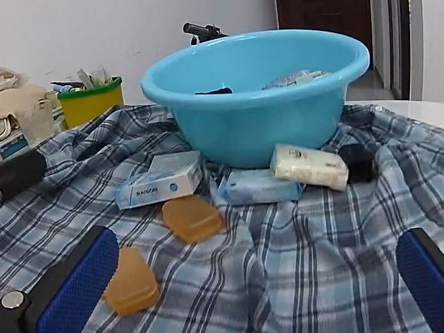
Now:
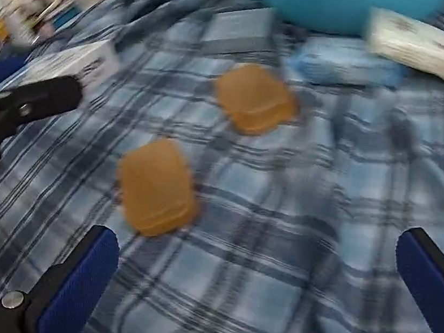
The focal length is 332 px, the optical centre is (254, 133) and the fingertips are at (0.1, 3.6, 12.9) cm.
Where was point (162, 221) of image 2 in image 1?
[134, 301]
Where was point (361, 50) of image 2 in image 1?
[269, 177]
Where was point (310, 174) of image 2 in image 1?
[241, 258]
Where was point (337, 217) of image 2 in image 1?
[265, 284]
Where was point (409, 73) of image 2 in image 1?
[306, 188]
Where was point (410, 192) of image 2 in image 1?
[314, 265]
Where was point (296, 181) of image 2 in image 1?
[231, 265]
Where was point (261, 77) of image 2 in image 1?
[195, 202]
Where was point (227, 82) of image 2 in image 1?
[169, 208]
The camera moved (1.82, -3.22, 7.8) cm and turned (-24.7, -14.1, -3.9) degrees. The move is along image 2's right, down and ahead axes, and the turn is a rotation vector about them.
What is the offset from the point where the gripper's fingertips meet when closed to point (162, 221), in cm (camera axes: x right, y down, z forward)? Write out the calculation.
Same point in image 1: (134, 301)
Lens distortion: too large to triangulate
Depth by eye ≈ 17.3 cm
Right of the camera ≈ -5.0 cm
Down from the camera ≈ 4.8 cm
Offset = (right, down, depth) − fingertips = (-5.0, 4.8, 17.3) − (0.1, 3.6, 12.9) = (-5.1, 1.2, 4.4) cm
If I closed now, would that point be between the fingertips? no
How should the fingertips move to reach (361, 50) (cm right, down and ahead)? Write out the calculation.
Same point in image 1: (269, 177)
Lens distortion: too large to triangulate
Depth by eye ≈ 23.6 cm
Right of the camera ≈ 8.1 cm
Down from the camera ≈ -6.3 cm
Offset = (right, down, depth) − fingertips = (8.1, -6.3, 23.6) − (0.1, 3.6, 12.9) = (8.0, -9.9, 10.7) cm
If I closed now, would that point be between the fingertips? no
